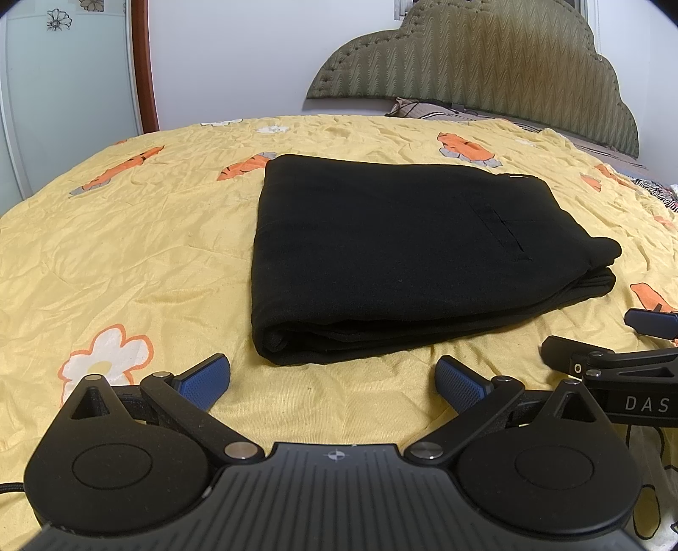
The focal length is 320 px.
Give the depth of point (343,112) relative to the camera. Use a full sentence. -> The distance from the camera to point (343,112) is 121.9 cm.
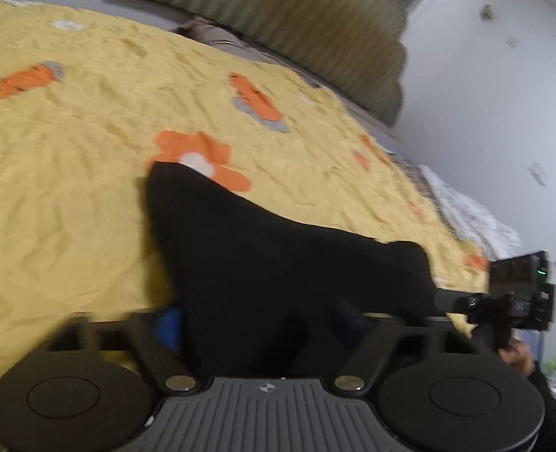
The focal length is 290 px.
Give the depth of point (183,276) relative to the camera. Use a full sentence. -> The distance from the camera to point (183,276) is 13.7 cm.
